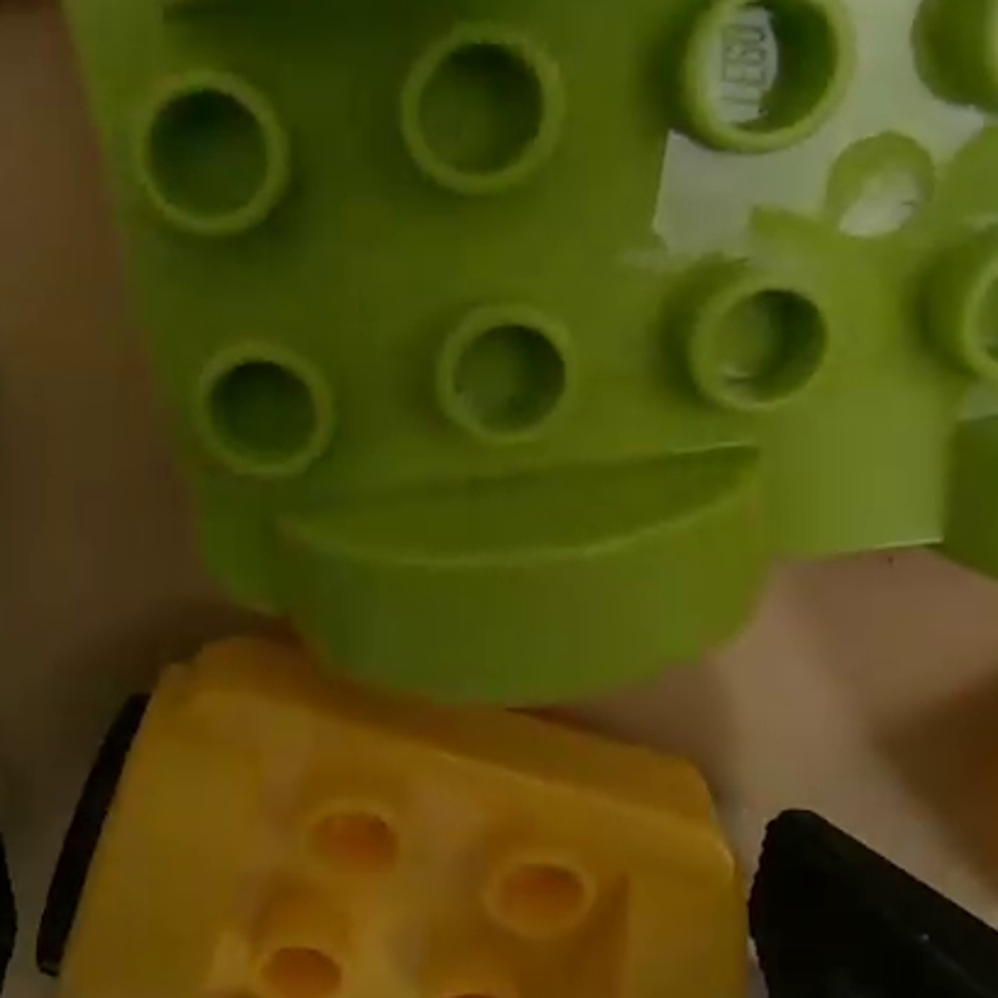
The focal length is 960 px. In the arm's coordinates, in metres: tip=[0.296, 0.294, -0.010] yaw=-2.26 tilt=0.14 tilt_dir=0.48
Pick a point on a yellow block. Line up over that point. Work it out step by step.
Yellow block: pixel (640, 933)
Where the gripper would land: (384, 871)
Error right in the picture ≈ 0.024 m
Error up in the picture ≈ 0.004 m
Picture right, in the arm's axes = (cos(yaw), sin(yaw)) = (cos(-2.26), sin(-2.26)) = (-0.636, -0.772)
Picture up, in the arm's axes = (-sin(yaw), cos(yaw)) = (0.772, -0.636)
Move = error right · picture right + error up · picture up = 0.024 · (-0.636, -0.772) + 0.004 · (0.772, -0.636) = (-0.012, -0.021) m
Goal = tip + move = (0.296, 0.294) + (-0.012, -0.021) = (0.284, 0.273) m
Distance to move = √((-0.012)² + (-0.021)²) = 0.024 m
Lined up already (within 0.02 m)? 0.024 ≥ 0.02, so no
